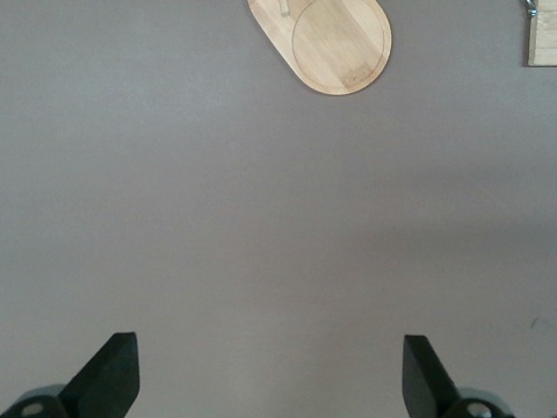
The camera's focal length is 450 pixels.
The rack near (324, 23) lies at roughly 56.7 centimetres from the camera.
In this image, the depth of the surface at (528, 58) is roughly 56.4 centimetres.
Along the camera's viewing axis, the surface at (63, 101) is 62.1 centimetres out.
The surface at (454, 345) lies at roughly 64.7 centimetres from the camera.
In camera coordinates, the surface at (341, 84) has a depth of 58.0 centimetres.
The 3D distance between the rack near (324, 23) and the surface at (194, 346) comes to 48.9 centimetres.
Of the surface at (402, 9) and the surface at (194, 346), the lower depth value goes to the surface at (402, 9).
